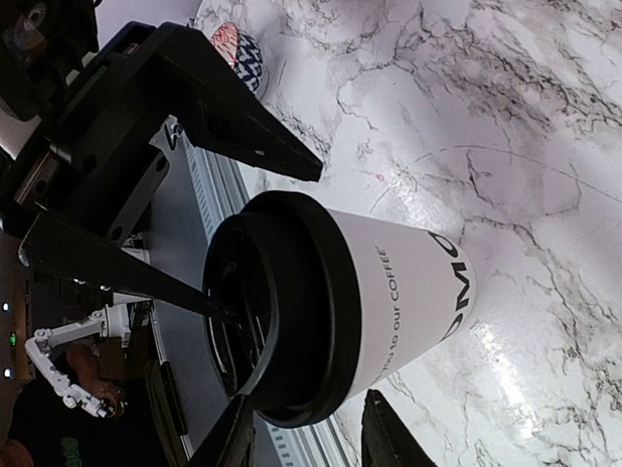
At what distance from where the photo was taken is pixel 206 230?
470 mm

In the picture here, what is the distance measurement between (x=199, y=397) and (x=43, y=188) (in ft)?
1.679

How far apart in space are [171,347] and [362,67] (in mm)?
614

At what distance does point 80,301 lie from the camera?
2.805 metres

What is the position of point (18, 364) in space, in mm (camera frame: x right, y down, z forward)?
(-3485, 1574, 2904)

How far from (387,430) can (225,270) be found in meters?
0.076

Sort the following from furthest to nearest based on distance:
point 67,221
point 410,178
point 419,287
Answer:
point 410,178
point 419,287
point 67,221

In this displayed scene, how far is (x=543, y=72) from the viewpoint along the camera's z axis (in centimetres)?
13.9

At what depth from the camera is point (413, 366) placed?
8.06 inches

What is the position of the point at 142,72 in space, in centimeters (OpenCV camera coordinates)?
(-6.1, -5.9, 10.7)

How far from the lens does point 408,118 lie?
0.211m

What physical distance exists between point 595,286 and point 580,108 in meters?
0.085

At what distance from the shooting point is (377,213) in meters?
0.233

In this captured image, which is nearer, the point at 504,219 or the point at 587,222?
the point at 587,222

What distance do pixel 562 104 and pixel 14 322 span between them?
4.609 meters

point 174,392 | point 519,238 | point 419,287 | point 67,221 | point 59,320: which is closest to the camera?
point 67,221

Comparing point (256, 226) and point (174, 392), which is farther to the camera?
point (174, 392)

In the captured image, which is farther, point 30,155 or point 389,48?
point 389,48

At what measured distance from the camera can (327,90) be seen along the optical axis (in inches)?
10.71

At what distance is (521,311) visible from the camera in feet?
0.502

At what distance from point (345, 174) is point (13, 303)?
439.5 centimetres

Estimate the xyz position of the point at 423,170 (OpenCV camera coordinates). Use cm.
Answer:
(6.9, -3.9, 20.4)

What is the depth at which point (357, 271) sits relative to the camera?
10.0 centimetres
